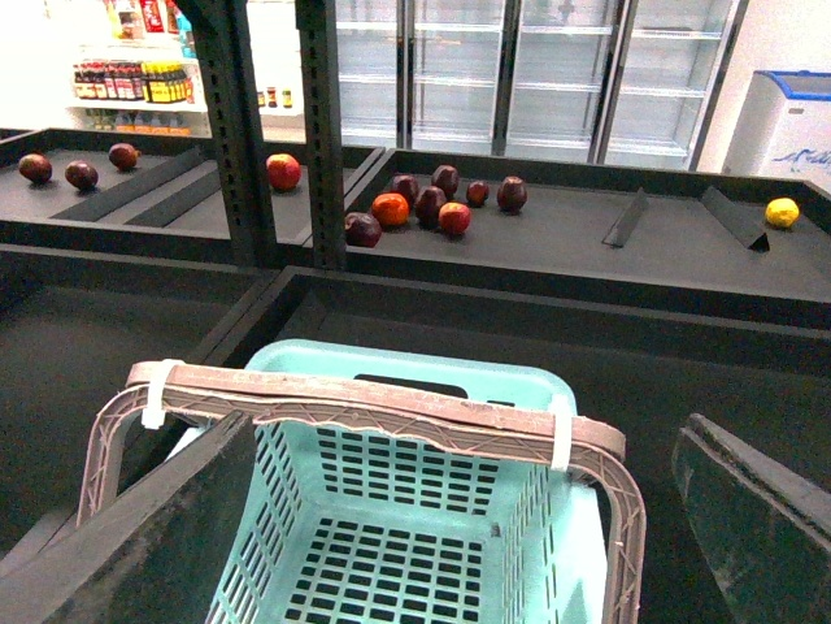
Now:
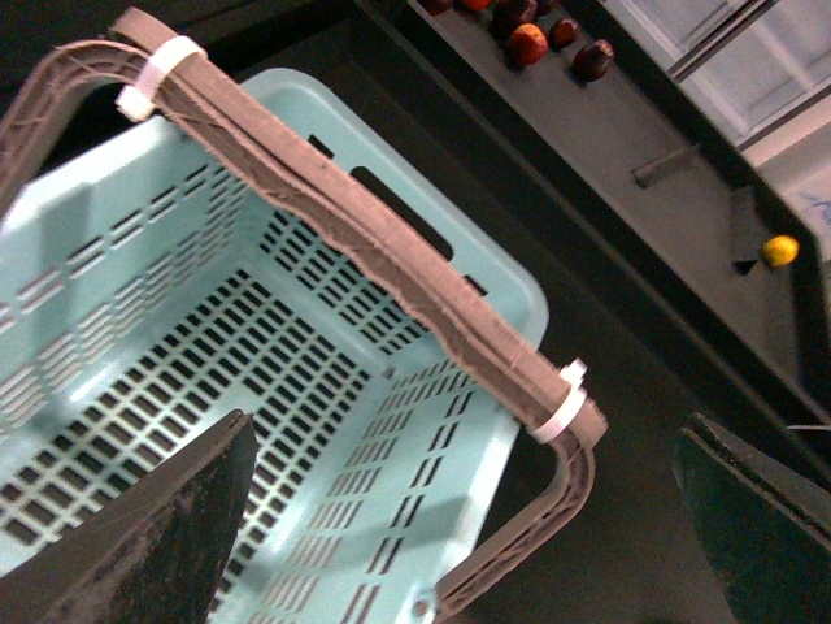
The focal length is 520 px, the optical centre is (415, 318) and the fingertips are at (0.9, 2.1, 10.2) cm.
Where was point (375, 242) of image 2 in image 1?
[343, 403]
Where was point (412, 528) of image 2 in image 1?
out of view
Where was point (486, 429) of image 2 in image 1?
[567, 508]
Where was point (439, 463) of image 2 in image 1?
[555, 570]
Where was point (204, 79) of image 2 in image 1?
[187, 376]
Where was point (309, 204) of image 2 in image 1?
[287, 408]
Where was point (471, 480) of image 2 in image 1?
[576, 559]
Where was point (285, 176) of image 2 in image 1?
[262, 400]
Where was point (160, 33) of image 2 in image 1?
[152, 367]
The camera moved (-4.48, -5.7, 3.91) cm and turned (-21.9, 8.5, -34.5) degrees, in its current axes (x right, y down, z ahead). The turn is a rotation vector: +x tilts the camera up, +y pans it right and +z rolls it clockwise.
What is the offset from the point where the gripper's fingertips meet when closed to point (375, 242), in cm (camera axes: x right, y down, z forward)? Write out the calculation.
Same point in image 1: (343, 403)
Lens distortion: small
Corrected for the turn = (343, 403) rotated by (21.9, -8.5, 34.5) degrees = (286, 129)
Shift in y = 129 - 242 = -113 px
Pixels from centre = 129 - 318 = -189 px
Depth = (focal length × move down - pixels from centre × move ahead) / shift = (520 × (-5.7) - (-189) × 3.91) / (-113) = (-2964 - (-738.99)) / (-113) = -2225.01 / (-113) = 19.7 cm
Right of the camera = (x - centre x) × depth / focal length = (375 - 415) × 19.7 / 520 = -1.5 cm
Down from the camera = (y - centre y) × depth / focal length = (242 - 318) × 19.7 / 520 = -2.9 cm
Offset = (right, down, depth) - fingertips = (-1.5, -2.9, 19.7) - (0.9, 2.1, 10.2) = (-2.4, -5.0, 9.5) cm
Between the fingers? no
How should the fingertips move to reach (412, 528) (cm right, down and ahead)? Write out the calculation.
Same point in image 1: out of view, so can't triangulate
Depth by eye ≈ 31.3 cm
Right of the camera = (x - centre x) × depth / focal length = (412 - 415) × 31.3 / 520 = -0.2 cm
Down from the camera = (y - centre y) × depth / focal length = (528 - 318) × 31.3 / 520 = 12.6 cm
Offset = (right, down, depth) - fingertips = (-0.2, 12.6, 31.3) - (0.9, 2.1, 10.2) = (-1.1, 10.5, 21.1) cm
Between the fingers? no
